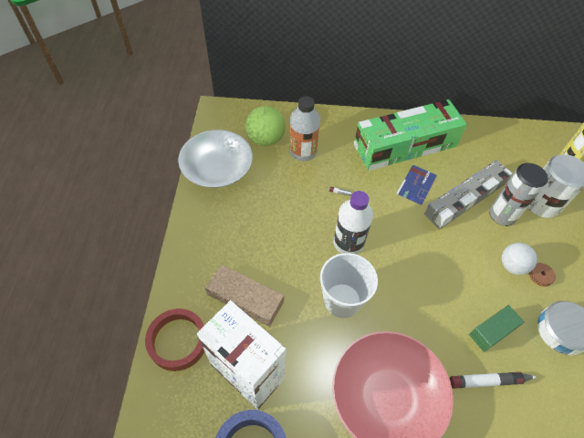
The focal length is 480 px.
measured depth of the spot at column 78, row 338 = 1691mm.
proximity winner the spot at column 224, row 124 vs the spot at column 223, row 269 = The spot at column 223, row 269.
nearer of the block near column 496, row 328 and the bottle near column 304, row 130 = The block.
